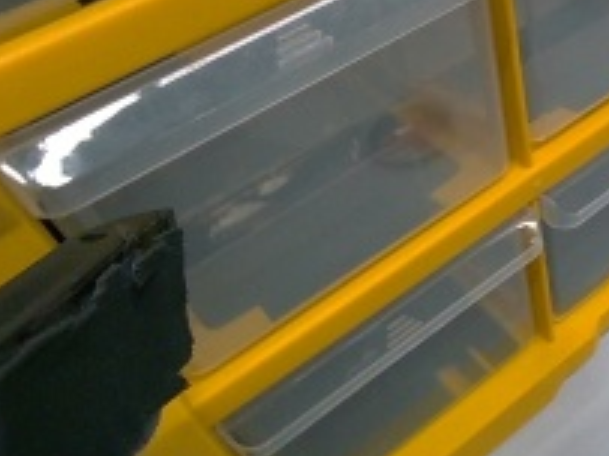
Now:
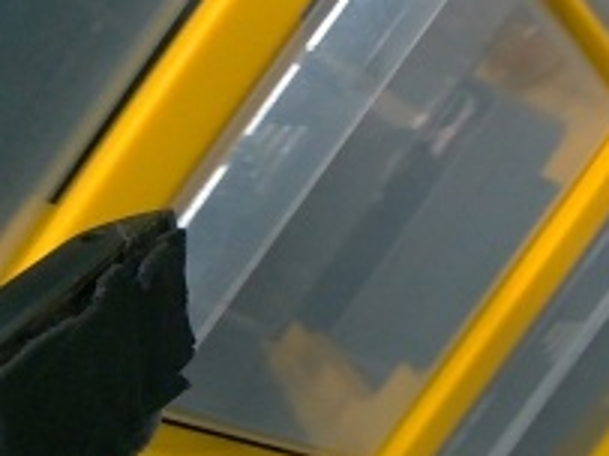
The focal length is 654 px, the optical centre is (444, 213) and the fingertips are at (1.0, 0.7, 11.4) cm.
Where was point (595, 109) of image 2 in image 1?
[488, 162]
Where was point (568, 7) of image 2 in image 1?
[509, 74]
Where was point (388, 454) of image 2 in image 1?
[209, 383]
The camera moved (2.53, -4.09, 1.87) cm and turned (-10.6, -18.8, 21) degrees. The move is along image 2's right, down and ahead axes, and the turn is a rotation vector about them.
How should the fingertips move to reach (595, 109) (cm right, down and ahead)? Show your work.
Same point in image 1: (488, 162)
Lens distortion: small
With the camera's turn undone = (488, 162) rotated by (10.6, 18.8, -21) degrees = (670, -26)
Shift in y = -26 − 109 = -135 px
Pixels from centre = -26 − 213 = -239 px
Depth = (focal length × move down − pixels from centre × move ahead) / shift = (654 × (-4.09) − (-239) × 1.87) / (-135) = (-2674.86 − (-446.93)) / (-135) = -2227.93 / (-135) = 16.5 cm
Right of the camera = (x − centre x) × depth / focal length = (595 − 444) × 16.5 / 654 = 3.8 cm
Down from the camera = (y − centre y) × depth / focal length = (109 − 213) × 16.5 / 654 = -2.6 cm
Offset = (right, down, depth) − fingertips = (3.8, -2.6, 16.5) − (1.0, 0.7, 11.4) = (2.8, -3.3, 5.1) cm
Between the fingers? no
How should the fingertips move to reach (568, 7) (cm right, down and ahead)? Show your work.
Same point in image 1: (509, 74)
Lens distortion: small
With the camera's turn undone = (509, 74) rotated by (10.6, 18.8, -21) degrees = (659, -134)
Shift in y = -134 − 7 = -141 px
Pixels from centre = -134 − 213 = -347 px
Depth = (focal length × move down − pixels from centre × move ahead) / shift = (654 × (-4.09) − (-347) × 1.87) / (-141) = (-2674.86 − (-648.89)) / (-141) = -2025.97 / (-141) = 14.4 cm
Right of the camera = (x − centre x) × depth / focal length = (568 − 444) × 14.4 / 654 = 2.7 cm
Down from the camera = (y − centre y) × depth / focal length = (7 − 213) × 14.4 / 654 = -4.5 cm
Offset = (right, down, depth) − fingertips = (2.7, -4.5, 14.4) − (1.0, 0.7, 11.4) = (1.7, -5.2, 3.0) cm
Between the fingers? no
